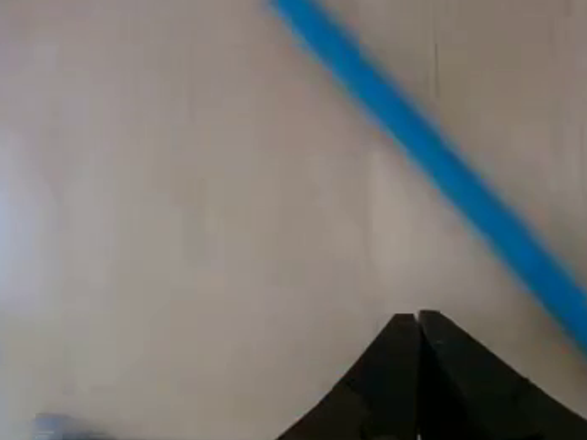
Question: From the camera's point of view, which is nearer: the bright blue pencil near x=495, y=230 or the point at x=162, y=24?
Answer: The bright blue pencil near x=495, y=230.

Question: Depth of the point at x=479, y=243 from the viewer?
Answer: About 4.4 in.

Question: What's the z-distance of the point at x=436, y=9 from the camera?
Answer: About 4.8 in.

Question: Let me know the depth of the point at x=211, y=317.
Answer: About 5.6 in.

Question: Looking at this photo, is the point at x=290, y=322 farther from the camera than the point at x=53, y=152?
Answer: No.

Question: How much distance separates the camera from the point at x=31, y=147?
Answer: About 6.9 in.

